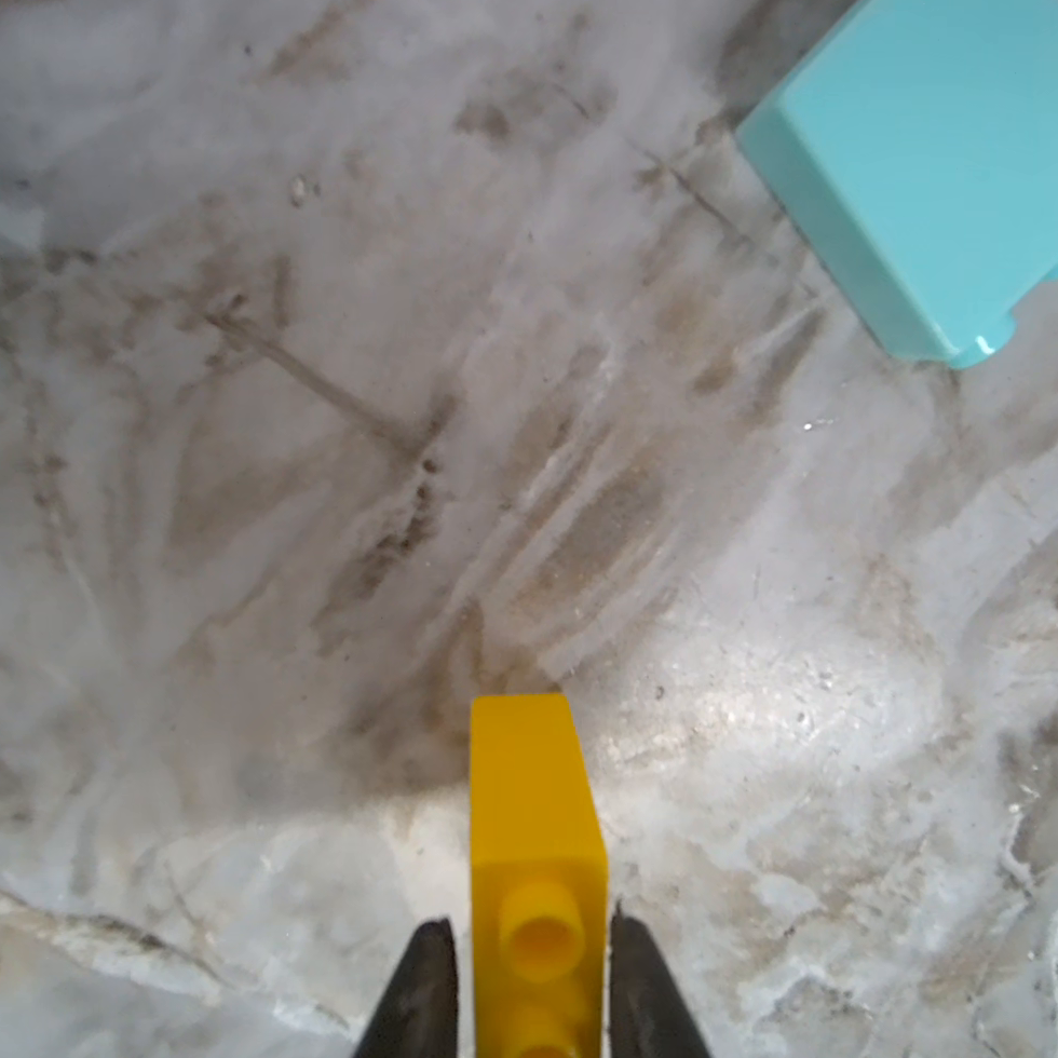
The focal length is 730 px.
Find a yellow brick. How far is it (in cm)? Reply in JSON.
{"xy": [539, 854], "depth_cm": 8.3}
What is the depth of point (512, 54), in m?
0.10
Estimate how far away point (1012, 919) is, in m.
0.14
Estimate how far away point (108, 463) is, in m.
0.11
